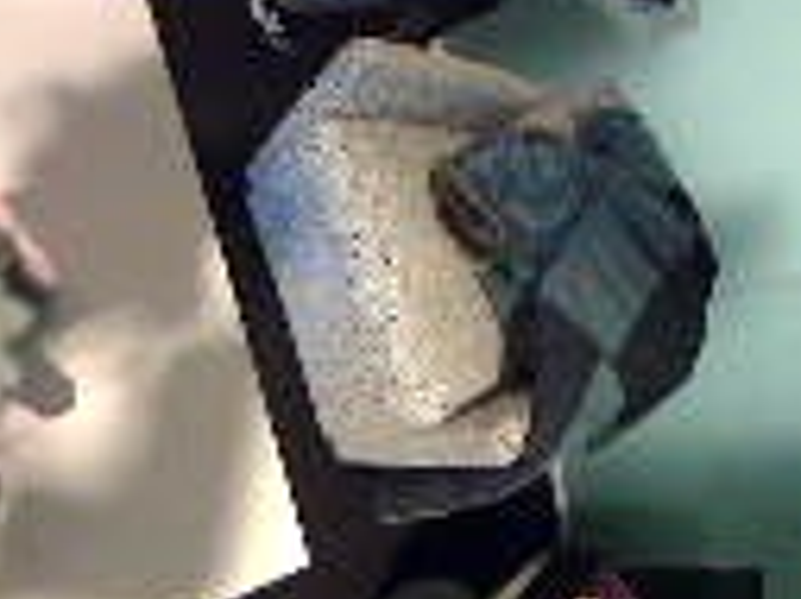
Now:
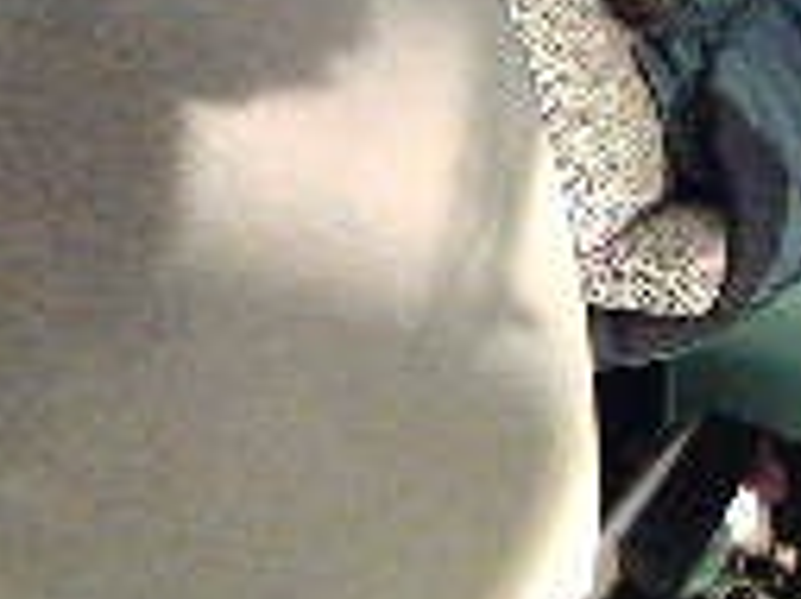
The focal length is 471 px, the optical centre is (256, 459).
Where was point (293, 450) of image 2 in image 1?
[163, 470]
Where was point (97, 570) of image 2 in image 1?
[107, 493]
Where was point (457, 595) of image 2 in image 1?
[222, 537]
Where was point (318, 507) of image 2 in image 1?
[169, 488]
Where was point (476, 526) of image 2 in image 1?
[226, 510]
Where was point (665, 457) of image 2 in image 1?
[514, 583]
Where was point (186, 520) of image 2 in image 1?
[132, 483]
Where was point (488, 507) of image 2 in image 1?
[231, 504]
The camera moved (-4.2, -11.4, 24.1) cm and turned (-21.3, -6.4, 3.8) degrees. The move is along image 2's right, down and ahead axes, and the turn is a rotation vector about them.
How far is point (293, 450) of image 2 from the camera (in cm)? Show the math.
In image 1: (163, 470)
Lens distortion: small
Corrected for the turn = (163, 470) rotated by (21.3, 6.4, -3.8) degrees = (208, 294)
Parallax in y = 294 − 450 = -156 px
Pixels from centre = 294 − 459 = -165 px
Depth = (focal length × move down − pixels from centre × move ahead) ÷ parallax = (471 × (-11.4) − (-165) × 24.1) ÷ (-156) = (-5369.4 − (-3976.5)) ÷ (-156) = -1392.9 ÷ (-156) = 8.9 cm
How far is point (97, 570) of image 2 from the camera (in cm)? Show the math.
In image 1: (107, 493)
Lens distortion: small
Corrected for the turn = (107, 493) rotated by (21.3, 6.4, -3.8) degrees = (156, 323)
Parallax in y = 323 − 570 = -247 px
Pixels from centre = 323 − 459 = -136 px
Depth = (focal length × move down − pixels from centre × move ahead) ÷ parallax = (471 × (-11.4) − (-136) × 24.1) ÷ (-247) = (-5369.4 − (-3277.6)) ÷ (-247) = -2091.8 ÷ (-247) = 8.5 cm
